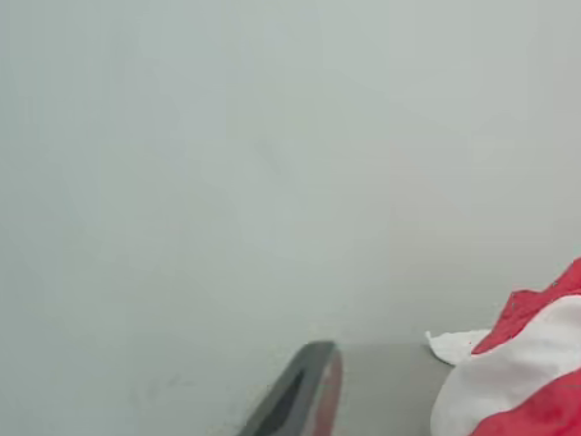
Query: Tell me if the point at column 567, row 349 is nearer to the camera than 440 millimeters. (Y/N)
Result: Y
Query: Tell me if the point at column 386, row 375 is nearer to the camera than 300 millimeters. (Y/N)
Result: N
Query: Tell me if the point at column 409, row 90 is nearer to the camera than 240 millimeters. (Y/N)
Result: N
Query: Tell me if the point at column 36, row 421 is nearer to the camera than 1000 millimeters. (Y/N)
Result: Y
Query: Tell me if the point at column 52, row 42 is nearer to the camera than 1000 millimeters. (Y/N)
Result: Y
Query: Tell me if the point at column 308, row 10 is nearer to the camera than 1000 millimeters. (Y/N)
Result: Y
